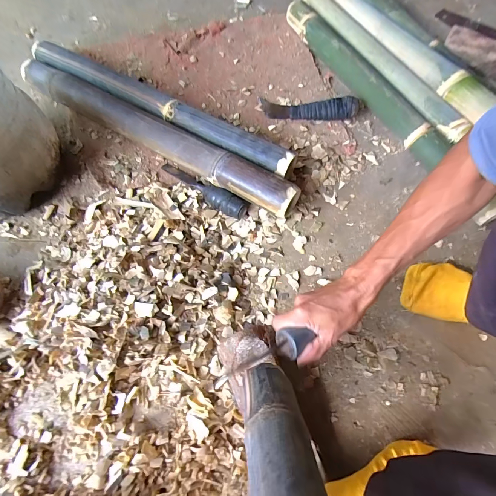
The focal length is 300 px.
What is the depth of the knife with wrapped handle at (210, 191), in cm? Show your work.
Opposite edges: (161, 167), (247, 213)
Physical span ~ 18.1 cm
Span in pixels = sqrt((247 - 161)**2 + (213 - 167)**2) = 98 px
Depth = focal length * physical span / span in pixels = 300 * 18.1 / 98 = 55.4 cm
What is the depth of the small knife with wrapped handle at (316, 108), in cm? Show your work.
Opposite edges: (261, 109), (361, 107)
Physical span ~ 21.4 cm
Span in pixels = sqrt((361 - 261)**2 + (109 - 107)**2) = 100 px
Depth = focal length * physical span / span in pixels = 300 * 21.4 / 100 = 64.2 cm
